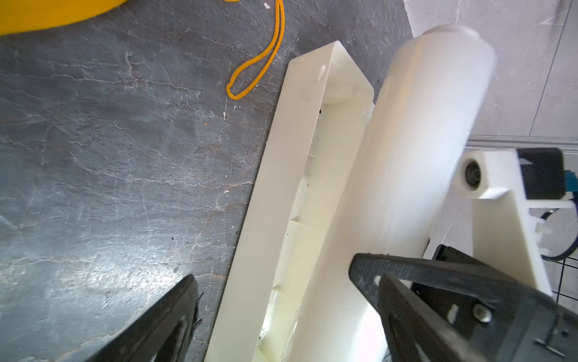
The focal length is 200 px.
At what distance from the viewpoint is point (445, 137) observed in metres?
0.117

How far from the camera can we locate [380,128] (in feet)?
0.428

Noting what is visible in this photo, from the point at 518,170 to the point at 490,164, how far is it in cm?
1.4

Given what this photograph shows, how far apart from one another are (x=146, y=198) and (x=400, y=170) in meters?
0.180

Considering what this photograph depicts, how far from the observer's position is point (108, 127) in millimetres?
135

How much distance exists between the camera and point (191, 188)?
6.93 inches

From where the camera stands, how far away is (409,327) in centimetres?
7.3

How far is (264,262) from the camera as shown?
0.601 feet

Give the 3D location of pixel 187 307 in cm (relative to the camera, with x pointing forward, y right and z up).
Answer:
(8.6, -4.3, -5.4)

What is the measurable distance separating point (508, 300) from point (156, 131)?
22.7 cm

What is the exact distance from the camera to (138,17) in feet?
0.449

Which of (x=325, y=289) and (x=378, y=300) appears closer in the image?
(x=378, y=300)

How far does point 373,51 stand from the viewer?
0.348 metres

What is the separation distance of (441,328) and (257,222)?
6.24 inches

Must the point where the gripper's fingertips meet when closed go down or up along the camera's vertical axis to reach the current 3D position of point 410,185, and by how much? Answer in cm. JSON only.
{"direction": "up", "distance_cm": 4.4}

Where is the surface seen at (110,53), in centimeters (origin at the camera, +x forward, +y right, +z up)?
(13.0, -11.5, 7.2)

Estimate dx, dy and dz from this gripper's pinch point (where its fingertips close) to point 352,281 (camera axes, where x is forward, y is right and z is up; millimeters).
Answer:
(19, 36, -7)

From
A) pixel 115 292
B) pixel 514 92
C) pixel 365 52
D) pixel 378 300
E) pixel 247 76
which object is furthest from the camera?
pixel 514 92

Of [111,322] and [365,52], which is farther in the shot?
[365,52]

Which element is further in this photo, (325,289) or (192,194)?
(192,194)

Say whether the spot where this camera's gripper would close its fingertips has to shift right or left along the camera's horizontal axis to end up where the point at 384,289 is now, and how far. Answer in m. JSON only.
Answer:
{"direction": "right", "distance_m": 0.043}

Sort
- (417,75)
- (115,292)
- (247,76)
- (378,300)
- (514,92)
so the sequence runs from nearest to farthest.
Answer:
(378,300) → (417,75) → (115,292) → (247,76) → (514,92)

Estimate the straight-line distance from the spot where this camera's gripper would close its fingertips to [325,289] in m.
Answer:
0.048

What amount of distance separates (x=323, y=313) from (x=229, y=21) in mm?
226

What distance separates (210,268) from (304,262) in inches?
4.35

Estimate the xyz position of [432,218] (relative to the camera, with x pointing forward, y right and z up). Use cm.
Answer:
(12.2, 8.7, -2.6)

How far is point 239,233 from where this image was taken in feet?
0.706
